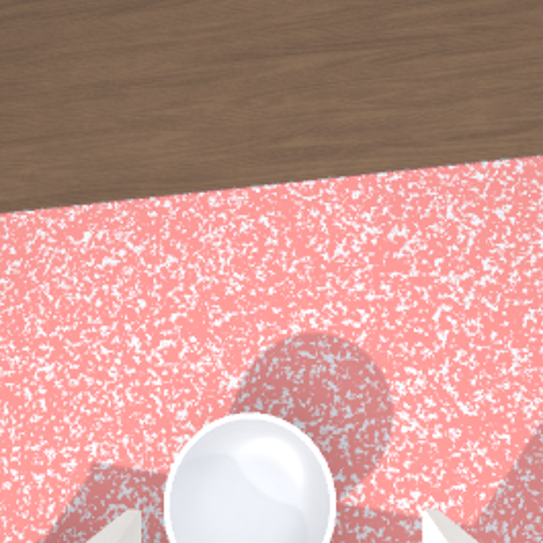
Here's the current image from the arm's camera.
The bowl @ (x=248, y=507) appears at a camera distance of 24.5 cm.
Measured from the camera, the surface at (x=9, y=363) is 29.2 cm away.
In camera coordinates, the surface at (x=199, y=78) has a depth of 139.0 cm.
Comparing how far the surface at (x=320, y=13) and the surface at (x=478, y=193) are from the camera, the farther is the surface at (x=320, y=13).
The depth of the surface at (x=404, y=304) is 26.7 cm.
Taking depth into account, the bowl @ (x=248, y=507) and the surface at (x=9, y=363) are 16.5 cm apart.
